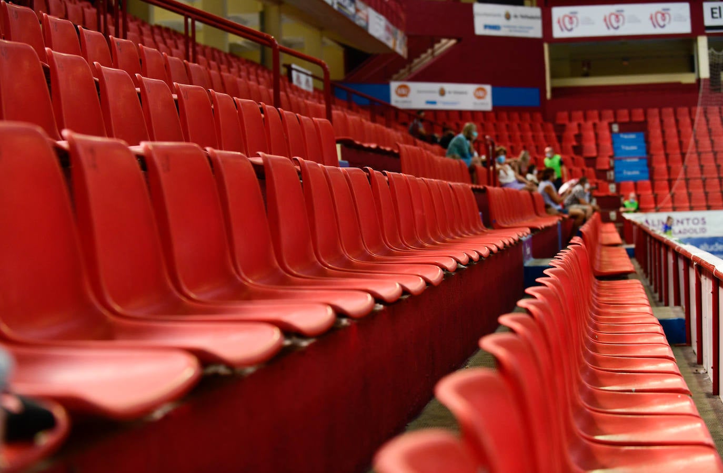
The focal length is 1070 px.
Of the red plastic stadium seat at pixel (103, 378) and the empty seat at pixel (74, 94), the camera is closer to the red plastic stadium seat.
